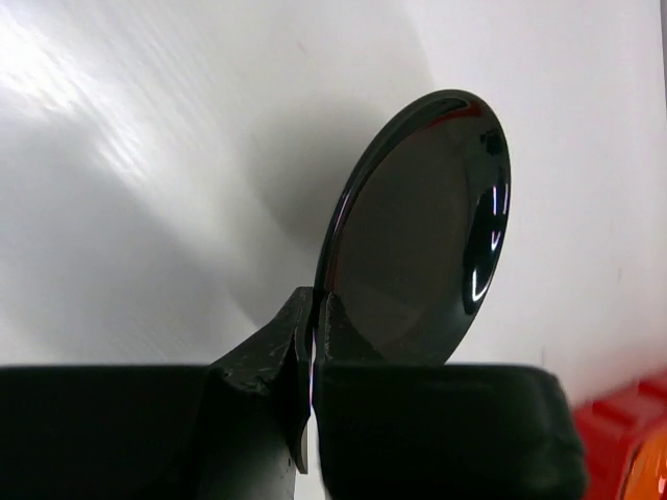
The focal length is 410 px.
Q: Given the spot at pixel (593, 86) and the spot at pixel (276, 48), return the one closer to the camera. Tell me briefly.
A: The closer one is the spot at pixel (276, 48).
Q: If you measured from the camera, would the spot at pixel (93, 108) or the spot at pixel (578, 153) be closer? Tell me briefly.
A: The spot at pixel (93, 108) is nearer.
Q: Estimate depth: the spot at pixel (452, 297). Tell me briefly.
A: Around 224 mm.
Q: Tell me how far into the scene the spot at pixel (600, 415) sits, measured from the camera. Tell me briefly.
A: Close to 492 mm.
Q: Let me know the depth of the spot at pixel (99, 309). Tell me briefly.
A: It's roughly 192 mm from the lens.
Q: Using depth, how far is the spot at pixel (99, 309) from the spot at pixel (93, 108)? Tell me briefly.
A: Estimated: 91 mm.
